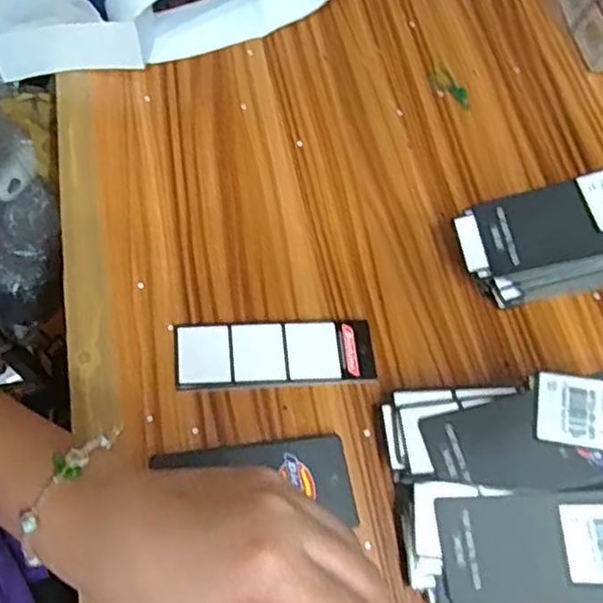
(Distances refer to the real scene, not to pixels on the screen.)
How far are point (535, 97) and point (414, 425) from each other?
0.280 metres

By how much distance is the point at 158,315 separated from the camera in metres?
0.404

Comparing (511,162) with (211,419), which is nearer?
(211,419)

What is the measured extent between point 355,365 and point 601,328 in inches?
6.45

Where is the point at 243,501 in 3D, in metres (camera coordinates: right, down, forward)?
(-0.023, 0.073, 0.250)

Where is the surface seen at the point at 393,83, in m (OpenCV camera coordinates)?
(0.068, -0.167, 0.500)

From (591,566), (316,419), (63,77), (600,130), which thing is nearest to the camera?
(591,566)

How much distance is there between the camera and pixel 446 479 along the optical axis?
1.237ft

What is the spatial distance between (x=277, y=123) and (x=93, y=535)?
1.027 feet

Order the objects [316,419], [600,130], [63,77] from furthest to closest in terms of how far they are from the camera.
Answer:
1. [600,130]
2. [63,77]
3. [316,419]

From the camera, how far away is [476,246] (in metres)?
0.419

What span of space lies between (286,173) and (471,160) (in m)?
0.135

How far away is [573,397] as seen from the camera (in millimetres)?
376

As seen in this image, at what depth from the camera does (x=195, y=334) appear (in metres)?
0.402

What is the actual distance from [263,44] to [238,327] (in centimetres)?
23.3

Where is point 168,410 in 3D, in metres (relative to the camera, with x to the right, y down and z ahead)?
(-0.079, 0.064, 0.386)

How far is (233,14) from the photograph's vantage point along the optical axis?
49.6 centimetres

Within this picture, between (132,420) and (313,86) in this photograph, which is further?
(313,86)

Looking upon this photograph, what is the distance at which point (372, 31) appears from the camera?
1.692 feet

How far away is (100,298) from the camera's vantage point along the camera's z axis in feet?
1.320

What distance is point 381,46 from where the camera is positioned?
51.1 centimetres

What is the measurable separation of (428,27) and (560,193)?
196 millimetres
